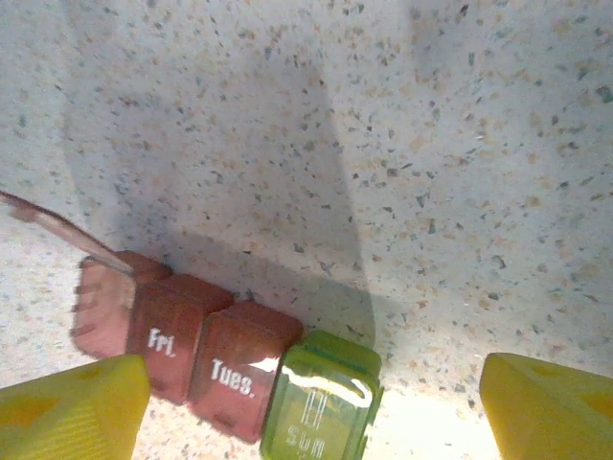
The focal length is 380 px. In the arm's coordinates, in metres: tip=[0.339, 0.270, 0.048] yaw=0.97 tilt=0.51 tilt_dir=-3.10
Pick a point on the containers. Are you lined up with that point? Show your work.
Containers: at (235, 369)
Going straight down, the gripper lands at: (332, 348)
Error right in the image ≈ -0.031 m
Error up in the image ≈ -0.009 m
Image right, in the arm's axes = (cos(yaw), sin(yaw)) = (cos(0.97), sin(0.97)) = (0.565, 0.825)
Image up, in the arm's axes = (-sin(yaw), cos(yaw)) = (-0.825, 0.565)
Move = error right * image right + error up * image up = -0.031 * (0.565, 0.825) + (-0.009) * (-0.825, 0.565) = (-0.010, -0.031) m
Goal = tip + move = (0.339, 0.270) + (-0.010, -0.031) = (0.329, 0.239) m
Distance to move = sqrt((-0.010)^2 + (-0.031)^2) = 0.033 m
Lined up (within 0.02 m)? 0.033 >= 0.02, so no
